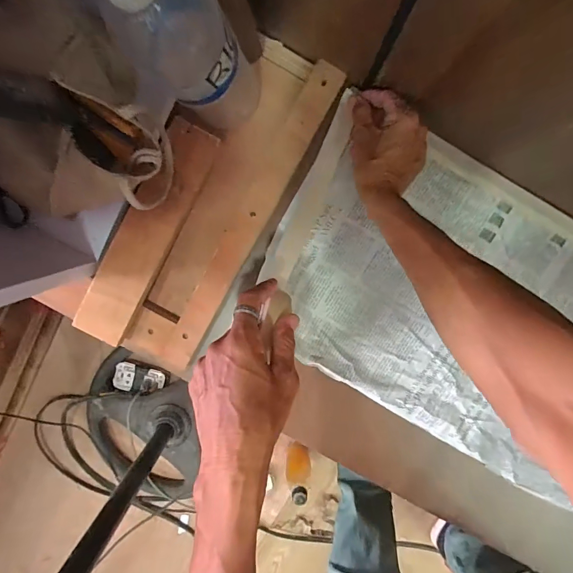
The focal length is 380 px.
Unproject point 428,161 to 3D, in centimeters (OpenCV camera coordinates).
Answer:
(16.8, -14.8, 45.8)

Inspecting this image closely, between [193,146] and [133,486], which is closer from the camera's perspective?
[193,146]

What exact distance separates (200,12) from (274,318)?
0.235 meters

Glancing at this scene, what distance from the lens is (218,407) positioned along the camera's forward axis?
267 millimetres

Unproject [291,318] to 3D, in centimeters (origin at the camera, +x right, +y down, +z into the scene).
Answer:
(0.4, 2.8, 33.3)

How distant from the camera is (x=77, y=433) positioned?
0.931 m

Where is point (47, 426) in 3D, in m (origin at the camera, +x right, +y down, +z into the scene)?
(-0.592, 0.347, 0.932)

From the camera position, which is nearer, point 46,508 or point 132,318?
point 132,318

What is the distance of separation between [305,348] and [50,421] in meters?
0.782

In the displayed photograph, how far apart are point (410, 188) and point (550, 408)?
305 millimetres

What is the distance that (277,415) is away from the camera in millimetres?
272

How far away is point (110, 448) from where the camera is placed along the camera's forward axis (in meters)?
0.938

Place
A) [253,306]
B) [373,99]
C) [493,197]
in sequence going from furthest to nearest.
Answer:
[493,197]
[373,99]
[253,306]

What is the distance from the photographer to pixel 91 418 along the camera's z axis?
91.2 centimetres

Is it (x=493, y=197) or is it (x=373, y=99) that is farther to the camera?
(x=493, y=197)

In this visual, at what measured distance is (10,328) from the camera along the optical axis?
739mm

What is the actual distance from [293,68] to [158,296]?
1.052 ft

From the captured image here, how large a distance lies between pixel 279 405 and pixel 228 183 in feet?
0.947

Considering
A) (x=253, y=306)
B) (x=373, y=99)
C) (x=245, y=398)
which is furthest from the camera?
(x=373, y=99)

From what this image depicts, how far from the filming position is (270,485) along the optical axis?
36.73 inches

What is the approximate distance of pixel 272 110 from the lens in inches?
17.76

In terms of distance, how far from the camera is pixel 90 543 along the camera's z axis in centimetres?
47.9

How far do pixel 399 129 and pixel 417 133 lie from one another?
21 millimetres
